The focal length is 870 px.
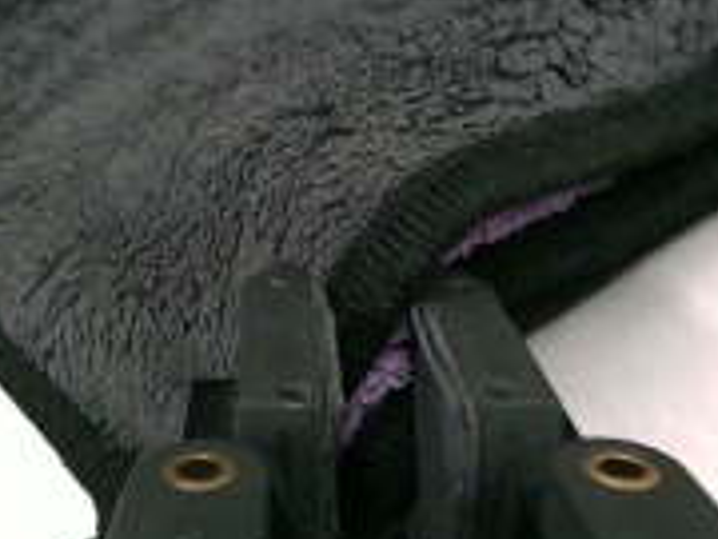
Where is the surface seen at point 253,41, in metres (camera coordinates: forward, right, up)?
(0.136, -0.017, 0.036)

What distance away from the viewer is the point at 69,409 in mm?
111

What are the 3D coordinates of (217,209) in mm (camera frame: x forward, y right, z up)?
(116, -19, 8)

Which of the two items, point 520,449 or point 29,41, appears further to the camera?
point 29,41

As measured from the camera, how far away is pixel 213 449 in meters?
0.07

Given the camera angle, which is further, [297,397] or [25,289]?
[25,289]

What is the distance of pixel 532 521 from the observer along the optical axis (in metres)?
0.07

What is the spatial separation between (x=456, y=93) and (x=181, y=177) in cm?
4.1

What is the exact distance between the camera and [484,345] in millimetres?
83

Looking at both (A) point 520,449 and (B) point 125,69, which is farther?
(B) point 125,69

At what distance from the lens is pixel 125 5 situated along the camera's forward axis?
0.16 metres

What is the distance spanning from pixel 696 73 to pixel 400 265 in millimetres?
40

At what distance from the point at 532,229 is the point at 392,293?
0.02 meters

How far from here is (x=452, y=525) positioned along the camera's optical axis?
0.08m

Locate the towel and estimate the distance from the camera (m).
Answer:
(400, 37), 0.121 m

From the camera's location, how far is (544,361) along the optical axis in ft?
0.40

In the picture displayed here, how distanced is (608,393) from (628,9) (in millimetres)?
51

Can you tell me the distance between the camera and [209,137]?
0.12 meters
